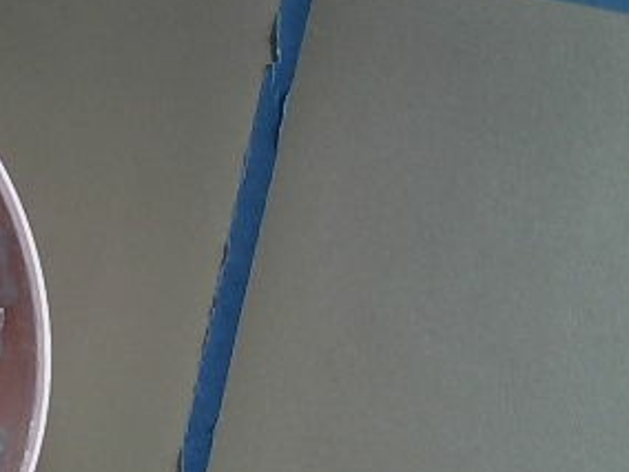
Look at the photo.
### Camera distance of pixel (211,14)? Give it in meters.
0.350 meters

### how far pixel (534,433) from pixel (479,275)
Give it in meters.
0.057 meters

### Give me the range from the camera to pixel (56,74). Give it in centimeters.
34.3 centimeters

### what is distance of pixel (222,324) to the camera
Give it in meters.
0.348 meters

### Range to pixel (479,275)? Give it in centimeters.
35.9 centimeters

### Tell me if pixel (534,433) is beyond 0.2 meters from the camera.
Yes

